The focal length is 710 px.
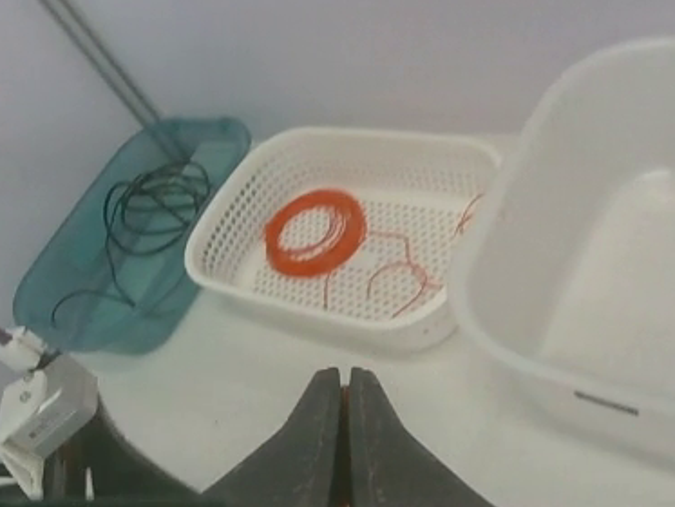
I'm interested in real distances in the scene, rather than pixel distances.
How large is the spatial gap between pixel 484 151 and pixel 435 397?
0.251m

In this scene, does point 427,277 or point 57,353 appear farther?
point 427,277

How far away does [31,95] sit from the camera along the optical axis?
94.4 cm

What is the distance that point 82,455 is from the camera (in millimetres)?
398

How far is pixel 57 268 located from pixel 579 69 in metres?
0.701

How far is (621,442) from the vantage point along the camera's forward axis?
1.842 ft

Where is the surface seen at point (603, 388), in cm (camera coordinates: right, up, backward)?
(17.8, -9.0, -46.4)

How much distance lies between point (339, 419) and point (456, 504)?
3.5 cm

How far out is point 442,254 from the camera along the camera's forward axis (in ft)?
2.496

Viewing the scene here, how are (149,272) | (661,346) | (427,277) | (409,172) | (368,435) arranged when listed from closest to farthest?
1. (368,435)
2. (661,346)
3. (427,277)
4. (409,172)
5. (149,272)

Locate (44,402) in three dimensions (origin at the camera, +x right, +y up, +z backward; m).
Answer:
(-0.143, -0.073, -0.340)

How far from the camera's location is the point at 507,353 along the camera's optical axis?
498 mm

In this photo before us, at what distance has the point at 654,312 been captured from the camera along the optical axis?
2.036 feet

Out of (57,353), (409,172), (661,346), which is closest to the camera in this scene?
(57,353)

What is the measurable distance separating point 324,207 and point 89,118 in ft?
1.264

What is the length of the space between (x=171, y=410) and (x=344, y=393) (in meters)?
0.713

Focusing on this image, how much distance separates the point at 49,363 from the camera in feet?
1.178

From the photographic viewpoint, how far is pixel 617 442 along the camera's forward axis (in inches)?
22.16

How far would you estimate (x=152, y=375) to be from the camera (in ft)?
2.758

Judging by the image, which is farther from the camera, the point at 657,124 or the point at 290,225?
the point at 290,225

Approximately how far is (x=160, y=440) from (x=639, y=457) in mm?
494

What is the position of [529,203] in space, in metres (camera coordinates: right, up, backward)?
(0.167, 0.043, -0.616)

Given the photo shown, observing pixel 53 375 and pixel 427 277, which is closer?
pixel 53 375
